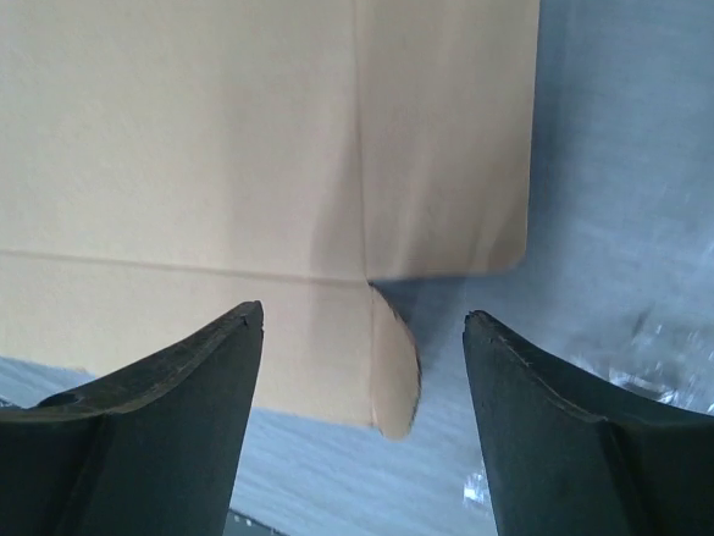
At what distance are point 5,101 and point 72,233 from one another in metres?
0.063

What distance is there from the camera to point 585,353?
0.164 m

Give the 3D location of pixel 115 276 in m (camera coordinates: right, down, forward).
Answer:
(-0.115, 0.004, 0.229)

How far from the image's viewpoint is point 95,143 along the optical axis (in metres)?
0.205

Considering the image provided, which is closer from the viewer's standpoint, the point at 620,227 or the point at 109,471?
the point at 109,471

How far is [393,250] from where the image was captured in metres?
0.176

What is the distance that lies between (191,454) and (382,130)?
115 millimetres

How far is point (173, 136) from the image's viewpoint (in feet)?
0.625

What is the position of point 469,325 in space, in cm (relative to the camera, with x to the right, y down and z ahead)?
(3.4, 1.7, 14.3)

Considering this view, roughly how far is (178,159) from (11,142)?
0.093m

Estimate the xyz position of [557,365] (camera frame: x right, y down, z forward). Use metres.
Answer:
(0.041, 0.020, 0.096)

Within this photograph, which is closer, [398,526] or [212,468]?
[212,468]

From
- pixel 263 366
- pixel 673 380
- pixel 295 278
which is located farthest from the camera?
pixel 263 366

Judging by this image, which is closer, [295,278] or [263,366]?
[295,278]

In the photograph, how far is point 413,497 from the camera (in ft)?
0.705

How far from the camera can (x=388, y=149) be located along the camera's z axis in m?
0.163

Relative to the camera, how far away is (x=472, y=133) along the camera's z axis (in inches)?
5.98

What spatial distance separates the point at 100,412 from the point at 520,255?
132 millimetres

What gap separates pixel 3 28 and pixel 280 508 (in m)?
0.254

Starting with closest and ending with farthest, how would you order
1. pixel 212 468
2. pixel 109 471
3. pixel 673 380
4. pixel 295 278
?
pixel 109 471 < pixel 212 468 < pixel 673 380 < pixel 295 278

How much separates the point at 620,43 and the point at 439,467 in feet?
0.557

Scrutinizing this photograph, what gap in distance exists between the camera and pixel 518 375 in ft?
0.314

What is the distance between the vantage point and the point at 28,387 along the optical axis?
0.287 m
